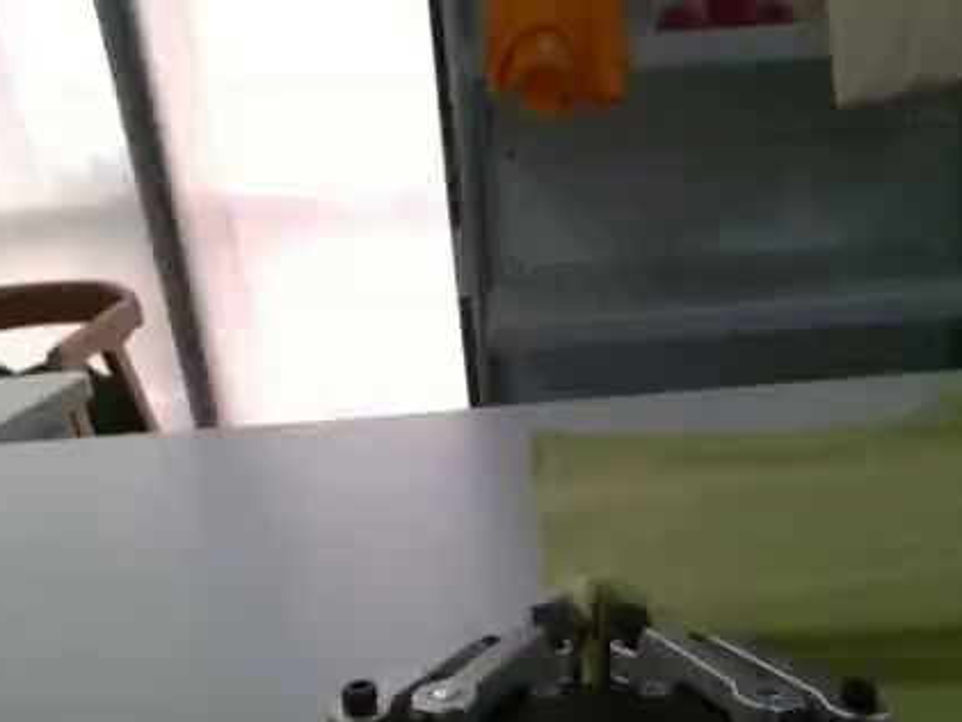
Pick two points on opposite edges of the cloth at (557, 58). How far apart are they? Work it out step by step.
True span ≈ 18.2 cm
Endpoints: (485, 58), (627, 58)
Span in the image = 627 - 485 = 142 px
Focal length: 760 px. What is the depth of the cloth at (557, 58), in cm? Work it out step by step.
Depth = focal length · true span / span in the image = 760 · 18.2 / 142 = 97.4 cm
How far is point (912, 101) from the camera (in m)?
1.344
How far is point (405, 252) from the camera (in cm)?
162.8
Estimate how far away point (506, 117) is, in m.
1.330
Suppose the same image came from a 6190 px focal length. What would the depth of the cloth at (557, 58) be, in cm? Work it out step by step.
Depth = focal length · true span / span in the image = 6190 · 18.2 / 142 = 793.4 cm
